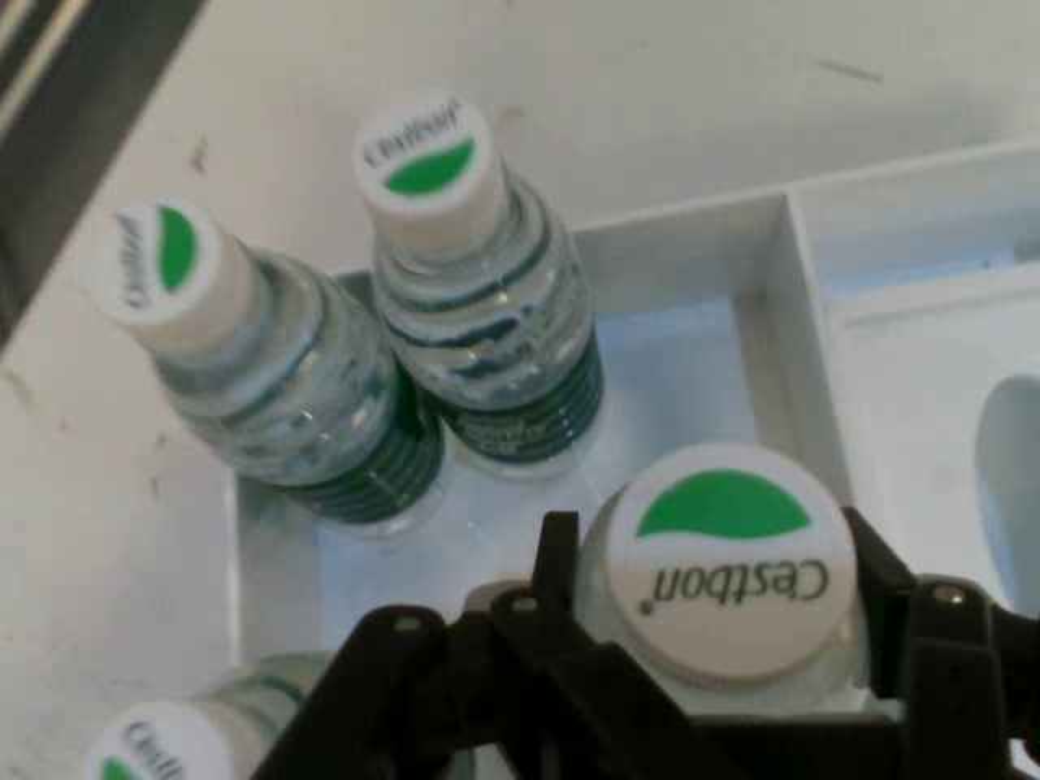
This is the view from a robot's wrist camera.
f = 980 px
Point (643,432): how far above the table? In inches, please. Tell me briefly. It's 0.0 inches up.
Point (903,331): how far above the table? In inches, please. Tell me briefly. It's 3.1 inches up.
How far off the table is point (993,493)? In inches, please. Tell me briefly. It's 2.1 inches up.
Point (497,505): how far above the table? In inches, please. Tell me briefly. It's 0.0 inches up.
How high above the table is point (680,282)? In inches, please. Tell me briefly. It's 1.2 inches up.
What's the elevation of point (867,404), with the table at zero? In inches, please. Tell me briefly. It's 3.0 inches up.
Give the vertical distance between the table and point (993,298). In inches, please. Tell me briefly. Its height is 3.2 inches.
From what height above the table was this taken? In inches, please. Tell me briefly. The camera is at 14.9 inches.
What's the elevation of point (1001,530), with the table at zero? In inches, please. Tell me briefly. Its height is 1.9 inches.
